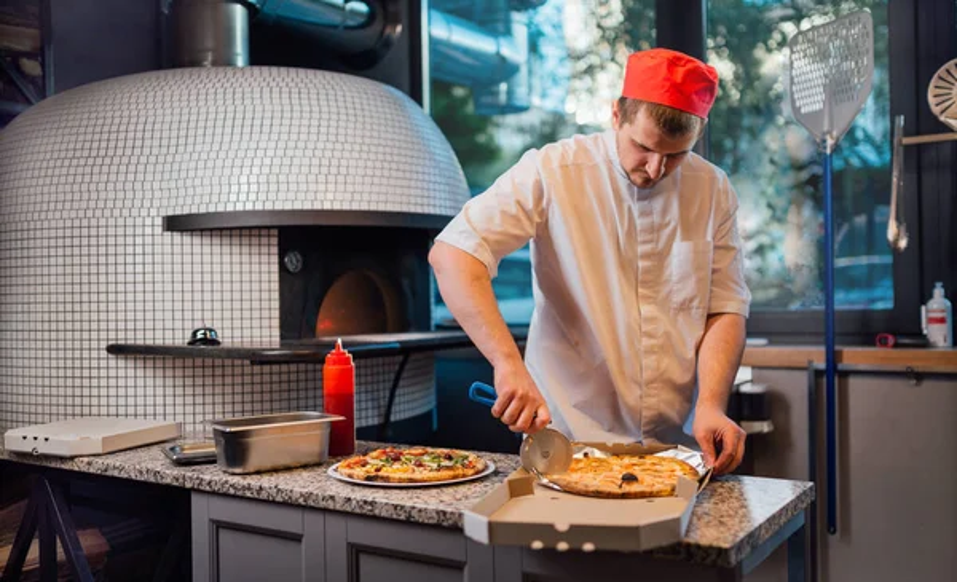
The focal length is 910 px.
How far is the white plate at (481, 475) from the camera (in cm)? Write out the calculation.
Edge pixels: (326, 475), (492, 474)
Actual span ≈ 31.5 cm
Span in pixels = √((492 − 326)² + (475 − 474)²) = 166 px
Depth = focal length × actual span ÷ span in pixels = 910 × 31.5 ÷ 166 = 172.7 cm
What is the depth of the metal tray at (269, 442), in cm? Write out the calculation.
Edge pixels: (212, 437), (343, 421)
Actual span ≈ 26.8 cm
Span in pixels = √((343 − 212)² + (437 − 421)²) = 132 px
Depth = focal length × actual span ÷ span in pixels = 910 × 26.8 ÷ 132 = 184.8 cm
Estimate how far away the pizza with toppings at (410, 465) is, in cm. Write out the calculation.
Edge pixels: (335, 465), (486, 464)
Actual span ≈ 29.4 cm
Span in pixels = √((486 − 335)² + (465 − 464)²) = 151 px
Depth = focal length × actual span ÷ span in pixels = 910 × 29.4 ÷ 151 = 177.2 cm
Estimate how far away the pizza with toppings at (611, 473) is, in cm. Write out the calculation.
Edge pixels: (543, 479), (698, 479)
Actual span ≈ 25.9 cm
Span in pixels = 698 − 543 = 155 px
Depth = focal length × actual span ÷ span in pixels = 910 × 25.9 ÷ 155 = 152.1 cm
